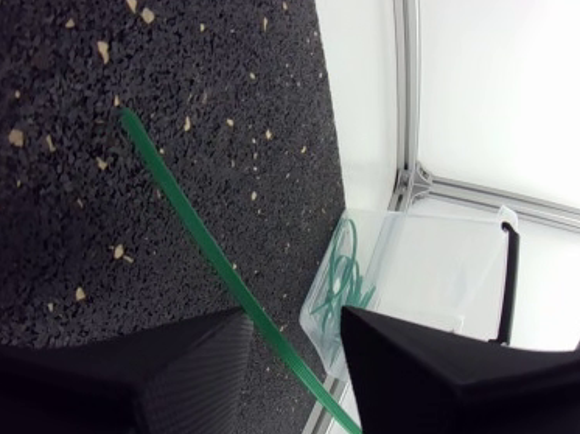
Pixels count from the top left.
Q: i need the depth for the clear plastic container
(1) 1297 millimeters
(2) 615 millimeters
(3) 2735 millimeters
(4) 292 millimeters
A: (4) 292 millimeters
